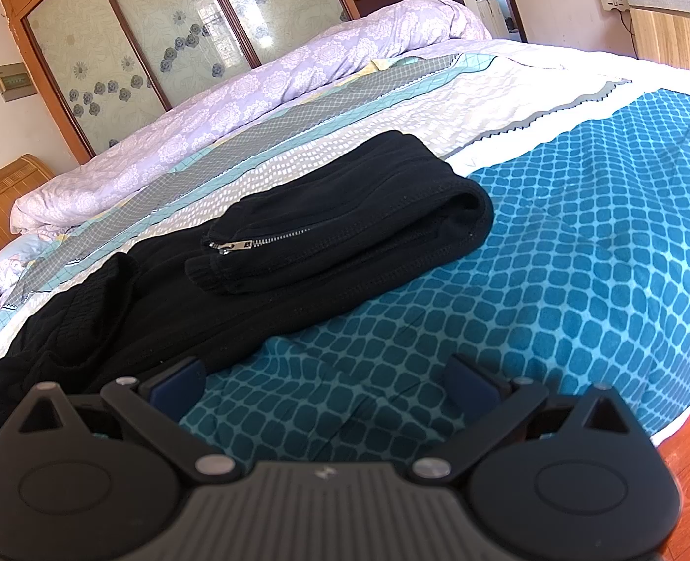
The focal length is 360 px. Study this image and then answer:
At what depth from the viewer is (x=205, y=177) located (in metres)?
0.646

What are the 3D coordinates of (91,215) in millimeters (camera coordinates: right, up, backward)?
(-858, 219, -1014)

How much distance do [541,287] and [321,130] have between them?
1.637 feet

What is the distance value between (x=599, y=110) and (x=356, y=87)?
0.555m

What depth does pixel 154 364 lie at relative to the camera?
0.203 meters

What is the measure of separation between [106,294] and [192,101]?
143.4 cm

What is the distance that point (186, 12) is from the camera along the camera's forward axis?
1630mm

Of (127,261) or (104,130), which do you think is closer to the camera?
(127,261)

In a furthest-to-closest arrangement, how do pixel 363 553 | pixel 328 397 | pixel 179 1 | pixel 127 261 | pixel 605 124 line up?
pixel 179 1
pixel 127 261
pixel 605 124
pixel 328 397
pixel 363 553

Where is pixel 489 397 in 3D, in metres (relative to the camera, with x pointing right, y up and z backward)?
(0.040, -0.032, -0.091)

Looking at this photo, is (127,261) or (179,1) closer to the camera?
(127,261)

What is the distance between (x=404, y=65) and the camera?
71.3 centimetres

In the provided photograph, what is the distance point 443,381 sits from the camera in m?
0.135

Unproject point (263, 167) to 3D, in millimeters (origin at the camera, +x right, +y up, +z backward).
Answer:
(-120, 167, -516)

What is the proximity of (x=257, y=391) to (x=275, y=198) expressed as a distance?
17.7 cm

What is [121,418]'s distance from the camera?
66 mm

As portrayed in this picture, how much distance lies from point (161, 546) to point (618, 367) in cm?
15.7

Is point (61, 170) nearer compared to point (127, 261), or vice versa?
point (127, 261)

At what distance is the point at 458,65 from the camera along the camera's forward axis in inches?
22.21

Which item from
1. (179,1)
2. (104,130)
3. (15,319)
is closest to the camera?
(15,319)

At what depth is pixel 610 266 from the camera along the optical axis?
0.136 meters

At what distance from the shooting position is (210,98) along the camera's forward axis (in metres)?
1.037

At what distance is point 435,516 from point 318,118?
0.671 metres
